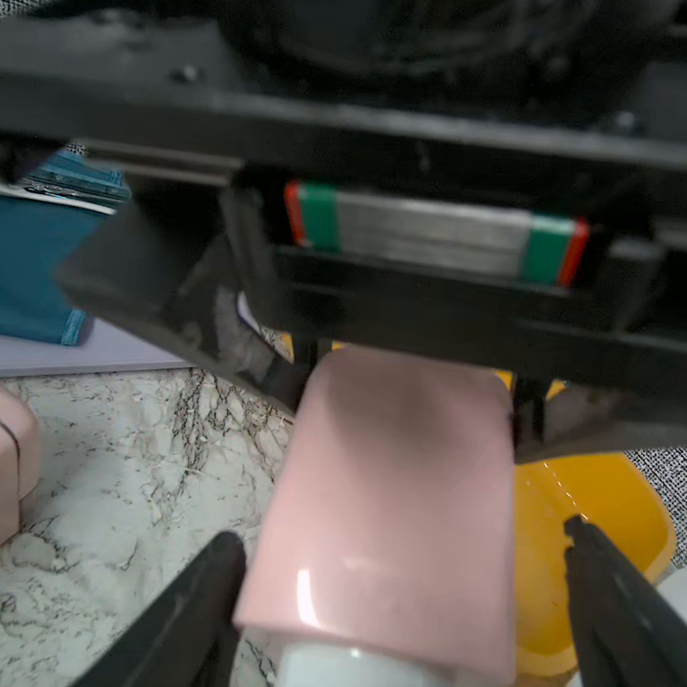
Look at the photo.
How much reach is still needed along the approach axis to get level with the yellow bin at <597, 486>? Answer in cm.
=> About 23.8 centimeters along the axis.
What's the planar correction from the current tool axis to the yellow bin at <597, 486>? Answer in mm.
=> Move the gripper 175 millimeters to the right and 237 millimeters down.
